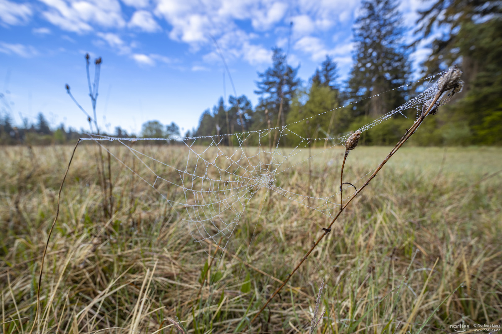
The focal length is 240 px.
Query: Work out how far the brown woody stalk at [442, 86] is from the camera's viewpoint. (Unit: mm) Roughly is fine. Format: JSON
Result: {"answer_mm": 247}
